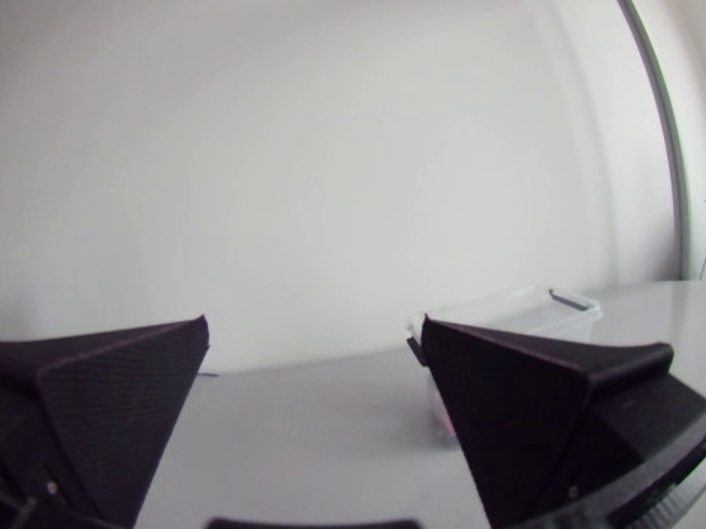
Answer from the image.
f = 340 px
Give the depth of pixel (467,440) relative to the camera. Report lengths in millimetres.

85 millimetres

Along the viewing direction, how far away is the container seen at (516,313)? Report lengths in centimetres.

57.5 centimetres

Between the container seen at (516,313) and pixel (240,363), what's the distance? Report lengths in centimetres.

68.2 centimetres

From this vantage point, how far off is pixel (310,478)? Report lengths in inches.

16.9 inches

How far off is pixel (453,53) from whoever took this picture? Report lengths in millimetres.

781 millimetres

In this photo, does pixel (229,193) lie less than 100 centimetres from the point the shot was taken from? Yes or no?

yes

